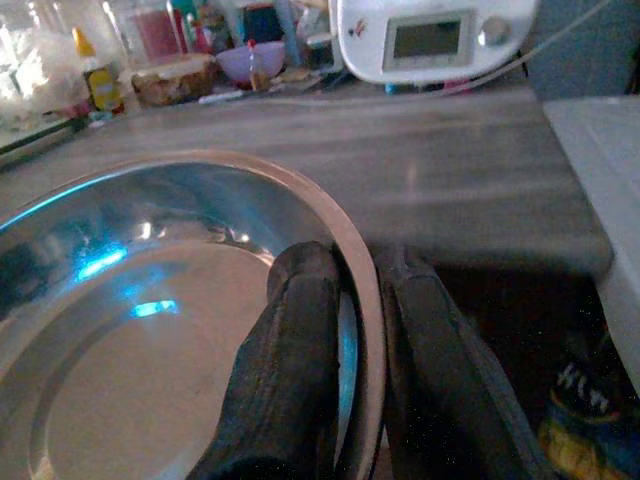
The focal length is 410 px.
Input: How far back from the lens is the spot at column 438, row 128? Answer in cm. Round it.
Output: about 44 cm
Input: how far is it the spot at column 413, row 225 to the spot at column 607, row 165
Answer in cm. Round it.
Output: about 17 cm
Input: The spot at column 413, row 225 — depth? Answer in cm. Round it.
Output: about 29 cm
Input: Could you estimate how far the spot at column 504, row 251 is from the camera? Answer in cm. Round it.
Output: about 25 cm
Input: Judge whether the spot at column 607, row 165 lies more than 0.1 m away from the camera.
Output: yes
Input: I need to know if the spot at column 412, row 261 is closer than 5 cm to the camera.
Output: no
